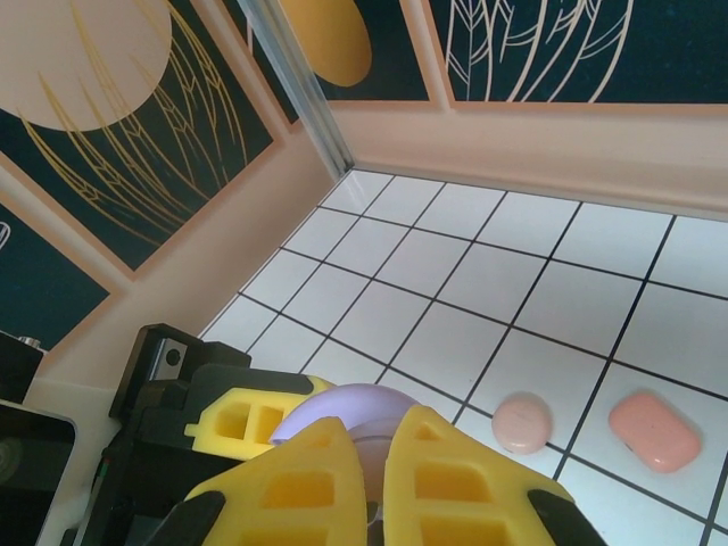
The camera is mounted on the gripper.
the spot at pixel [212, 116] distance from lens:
26.4 inches
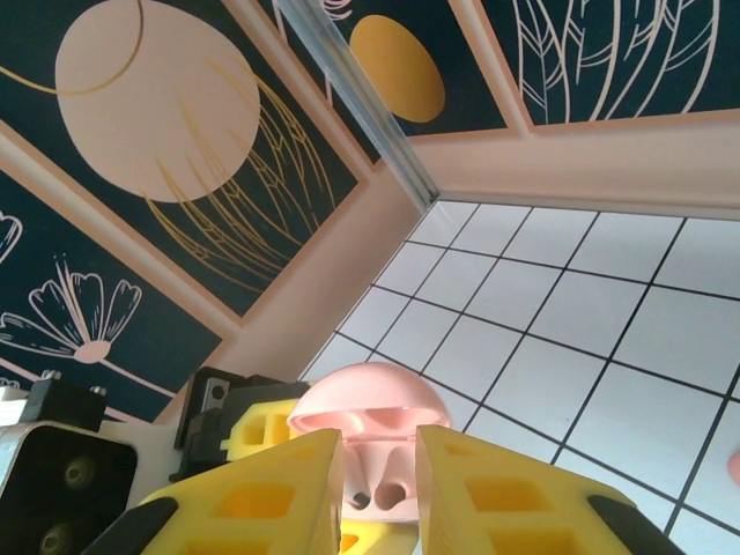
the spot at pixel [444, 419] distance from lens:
4.7 inches
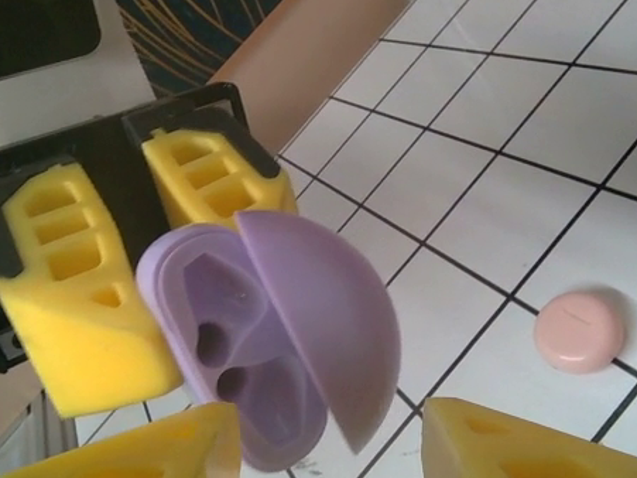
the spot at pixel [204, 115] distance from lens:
6.1 inches
